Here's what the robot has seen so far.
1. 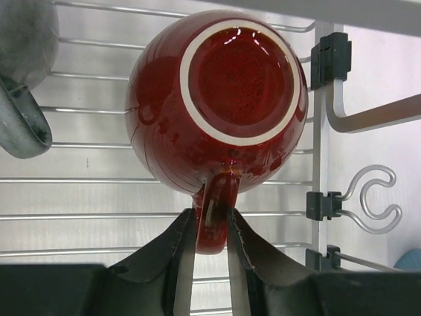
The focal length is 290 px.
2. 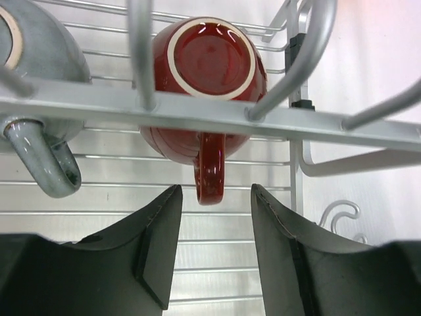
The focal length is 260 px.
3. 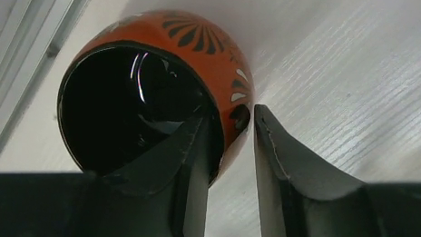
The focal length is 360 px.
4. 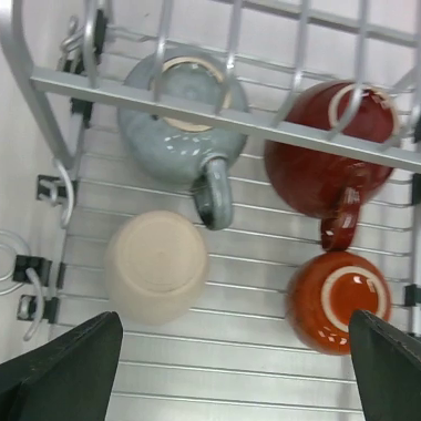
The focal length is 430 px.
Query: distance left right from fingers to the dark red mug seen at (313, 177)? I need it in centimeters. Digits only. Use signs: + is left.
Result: -6.1
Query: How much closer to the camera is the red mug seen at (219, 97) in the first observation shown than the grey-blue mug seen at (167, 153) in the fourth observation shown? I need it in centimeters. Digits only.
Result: 16.0
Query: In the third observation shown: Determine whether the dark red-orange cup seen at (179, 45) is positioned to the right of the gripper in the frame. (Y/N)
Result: N.
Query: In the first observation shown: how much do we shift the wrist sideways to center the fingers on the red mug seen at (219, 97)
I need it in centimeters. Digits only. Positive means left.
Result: -0.4
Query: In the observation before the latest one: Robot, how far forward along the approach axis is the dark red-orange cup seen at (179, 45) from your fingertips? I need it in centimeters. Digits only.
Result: 0.6
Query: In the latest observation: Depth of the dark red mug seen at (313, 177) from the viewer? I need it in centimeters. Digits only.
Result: 33.3
